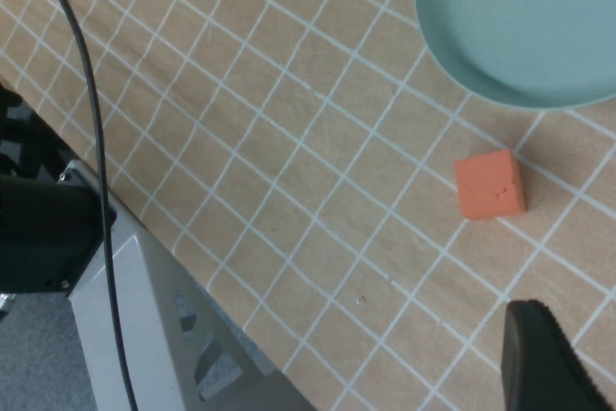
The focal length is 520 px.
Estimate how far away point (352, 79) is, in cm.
39.0
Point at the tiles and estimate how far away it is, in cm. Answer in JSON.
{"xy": [587, 310], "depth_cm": 31.0}
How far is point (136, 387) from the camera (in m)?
0.512
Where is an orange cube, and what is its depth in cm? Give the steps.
Position in the image: (490, 184)
Edges: (483, 153), (495, 217)
Size in the image = √((495 - 483)² + (217 - 153)²) = 65 px
Real size ≈ 3.9 cm
Depth = focal length × real size / size in the image = 520 × 3.9 / 65 = 31.2 cm
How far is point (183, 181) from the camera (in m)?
0.448
